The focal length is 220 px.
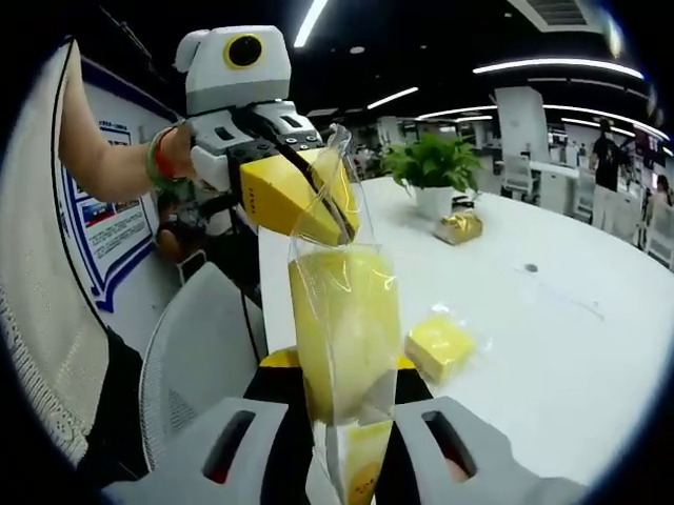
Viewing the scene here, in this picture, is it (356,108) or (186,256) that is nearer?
(186,256)

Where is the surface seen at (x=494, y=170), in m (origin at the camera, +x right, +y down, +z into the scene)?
(3.483, -1.751, 3.860)

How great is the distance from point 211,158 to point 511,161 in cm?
370.0

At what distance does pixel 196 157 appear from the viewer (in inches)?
3.77

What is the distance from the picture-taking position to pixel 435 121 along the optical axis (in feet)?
14.233

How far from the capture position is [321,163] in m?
0.084

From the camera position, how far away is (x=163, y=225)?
1.536 m

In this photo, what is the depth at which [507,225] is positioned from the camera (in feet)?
2.081

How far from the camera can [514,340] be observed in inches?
10.11

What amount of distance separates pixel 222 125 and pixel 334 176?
0.086 metres

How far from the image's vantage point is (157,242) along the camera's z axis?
153.6 centimetres

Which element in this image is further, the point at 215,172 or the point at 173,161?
the point at 173,161

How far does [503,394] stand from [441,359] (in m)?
0.116

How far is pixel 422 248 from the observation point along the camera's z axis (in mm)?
611

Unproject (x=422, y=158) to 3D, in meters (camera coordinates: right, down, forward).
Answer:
(0.289, -0.312, 0.681)

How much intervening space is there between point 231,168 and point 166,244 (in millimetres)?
2013

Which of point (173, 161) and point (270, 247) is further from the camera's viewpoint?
point (270, 247)

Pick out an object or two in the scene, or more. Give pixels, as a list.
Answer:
- table [548,347]
